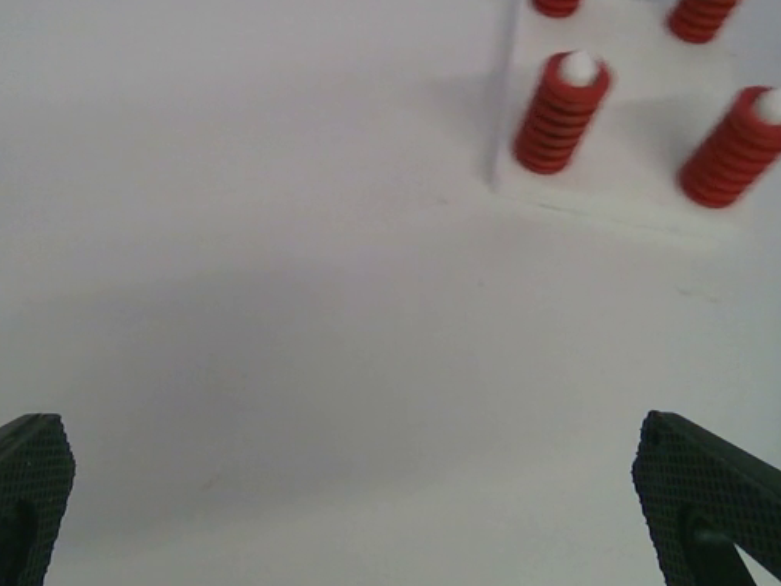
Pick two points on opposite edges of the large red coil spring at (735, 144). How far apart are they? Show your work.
Real span: about 2.8 cm
Edge pixels: (716, 125), (763, 171)
Span in the image = sqrt((763 - 716)^2 + (171 - 125)^2) = 66 px
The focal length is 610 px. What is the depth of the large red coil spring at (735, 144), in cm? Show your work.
Distance = focal length * real span / span in the image = 610 * 2.8 / 66 = 25.9 cm
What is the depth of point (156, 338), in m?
0.258
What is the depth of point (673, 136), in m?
0.308
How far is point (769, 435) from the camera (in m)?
0.241
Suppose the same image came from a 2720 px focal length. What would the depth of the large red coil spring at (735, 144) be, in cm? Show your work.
Distance = focal length * real span / span in the image = 2720 * 2.8 / 66 = 115.4 cm
